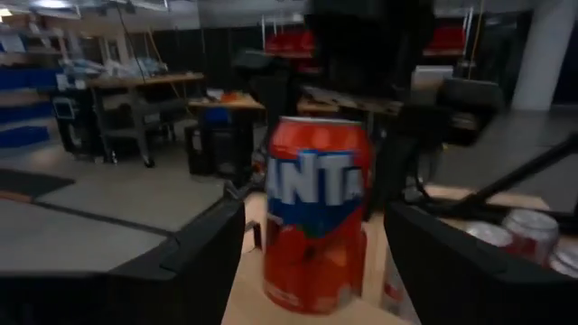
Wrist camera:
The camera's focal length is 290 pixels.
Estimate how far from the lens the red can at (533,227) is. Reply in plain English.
Somewhere near 39.8 cm.
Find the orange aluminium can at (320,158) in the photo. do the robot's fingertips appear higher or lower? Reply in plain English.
In the photo, the robot's fingertips appear lower than the orange aluminium can at (320,158).
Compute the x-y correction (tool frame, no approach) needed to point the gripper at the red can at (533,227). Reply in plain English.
Needs 32.2 cm right and 16.1 cm down to point at the red can at (533,227).
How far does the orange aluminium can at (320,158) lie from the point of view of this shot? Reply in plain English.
Around 15.8 cm.
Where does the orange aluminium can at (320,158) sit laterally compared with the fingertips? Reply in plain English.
0.5 cm right, roughly.
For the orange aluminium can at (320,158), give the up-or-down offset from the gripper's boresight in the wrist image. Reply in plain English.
Go 0.5 cm up.
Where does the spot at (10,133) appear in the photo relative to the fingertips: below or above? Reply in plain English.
In the photo, the spot at (10,133) is above the fingertips.
